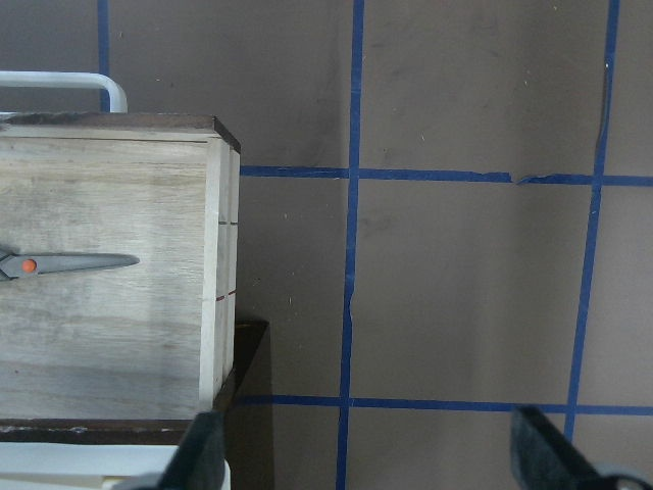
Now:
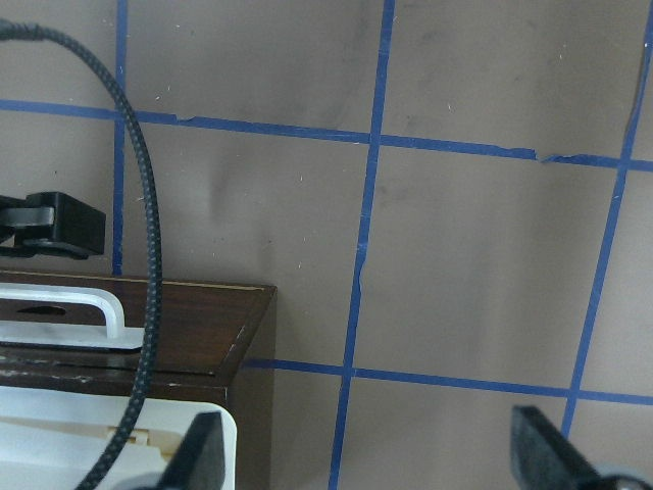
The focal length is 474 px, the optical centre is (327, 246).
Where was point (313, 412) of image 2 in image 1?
[314, 445]
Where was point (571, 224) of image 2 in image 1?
[552, 241]
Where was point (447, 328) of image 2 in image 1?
[439, 352]
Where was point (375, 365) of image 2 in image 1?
[372, 394]
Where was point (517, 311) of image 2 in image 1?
[507, 331]
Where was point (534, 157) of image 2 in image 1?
[509, 180]
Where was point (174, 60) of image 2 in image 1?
[157, 112]
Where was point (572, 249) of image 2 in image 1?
[556, 266]
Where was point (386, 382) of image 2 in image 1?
[383, 410]
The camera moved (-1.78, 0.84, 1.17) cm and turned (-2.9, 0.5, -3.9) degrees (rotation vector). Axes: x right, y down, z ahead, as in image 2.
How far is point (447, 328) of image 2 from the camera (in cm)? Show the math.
In image 1: (439, 352)
Lens distortion: small
Without the rotation = (439, 352) rotated by (2.9, -0.5, 3.9) degrees = (427, 334)
Disparity in x = 427 − 447 = -20 px
Pixels from centre = 427 − 327 = 100 px
Depth = (focal length × move right − pixels from centre × move ahead) ÷ disparity = (474 × (-1.78) − 100 × 1.17) ÷ (-20) = (-843.72 − 117) ÷ (-20) = -960.72 ÷ (-20) = 48.0 cm
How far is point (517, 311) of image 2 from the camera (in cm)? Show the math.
In image 1: (507, 331)
Lens distortion: small
Without the rotation = (507, 331) rotated by (2.9, -0.5, 3.9) degrees = (495, 318)
Disparity in x = 495 − 517 = -22 px
Pixels from centre = 495 − 327 = 168 px
Depth = (focal length × move right − pixels from centre × move ahead) ÷ disparity = (474 × (-1.78) − 168 × 1.17) ÷ (-22) = (-843.72 − 196.56) ÷ (-22) = -1040.28 ÷ (-22) = 47.3 cm
